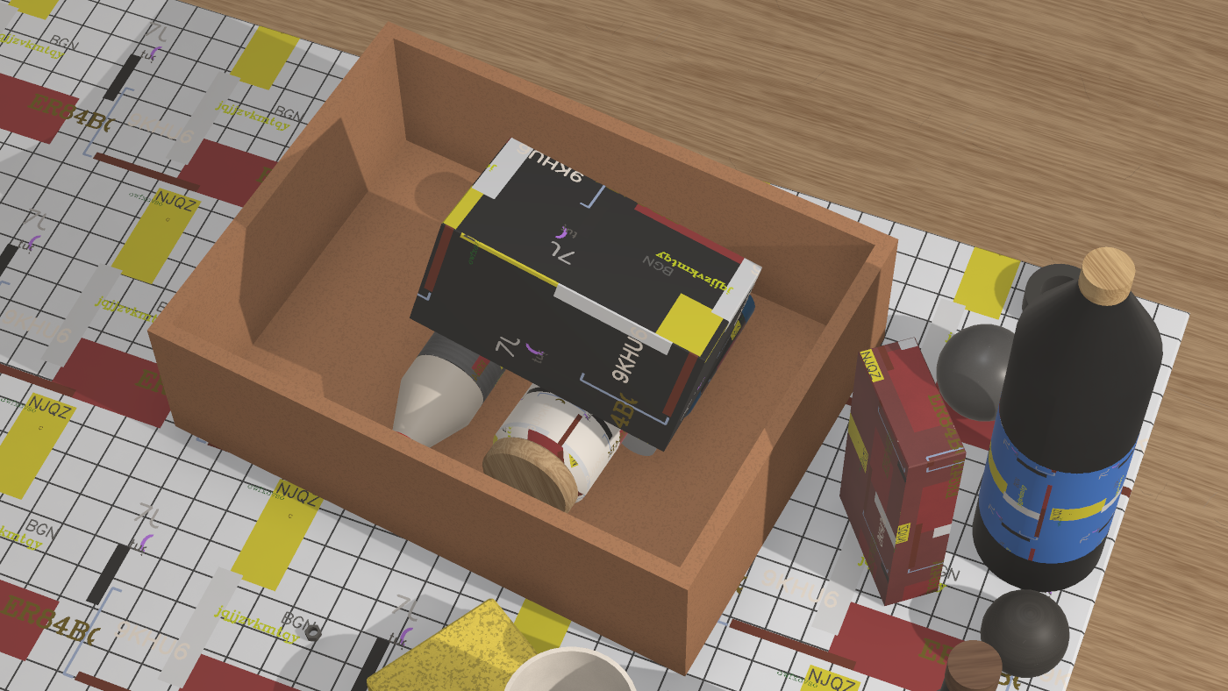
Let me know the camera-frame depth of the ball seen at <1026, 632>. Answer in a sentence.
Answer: It's 5.3 ft away.
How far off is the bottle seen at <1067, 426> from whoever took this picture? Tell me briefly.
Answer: Somewhere near 5.0 ft.
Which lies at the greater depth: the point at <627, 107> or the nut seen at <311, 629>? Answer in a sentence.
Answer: The point at <627, 107> lies farther out.
